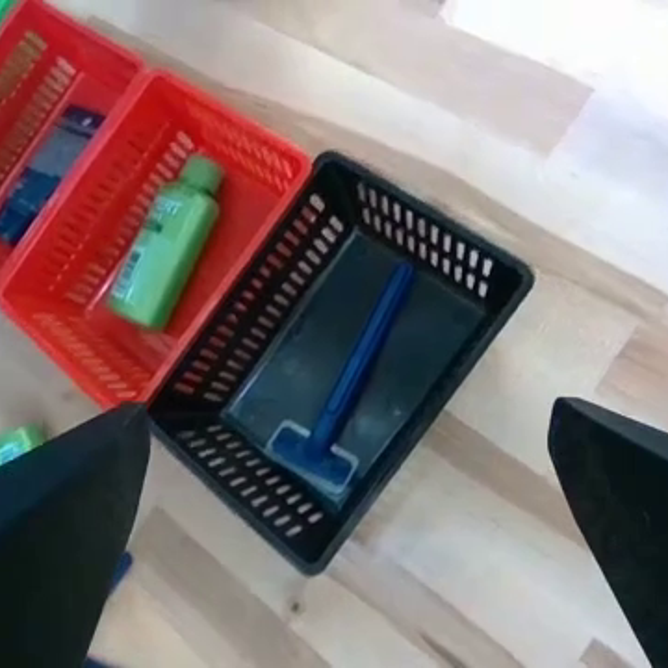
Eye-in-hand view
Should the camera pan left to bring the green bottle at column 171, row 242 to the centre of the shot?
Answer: yes
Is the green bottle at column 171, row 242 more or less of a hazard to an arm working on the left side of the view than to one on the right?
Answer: more
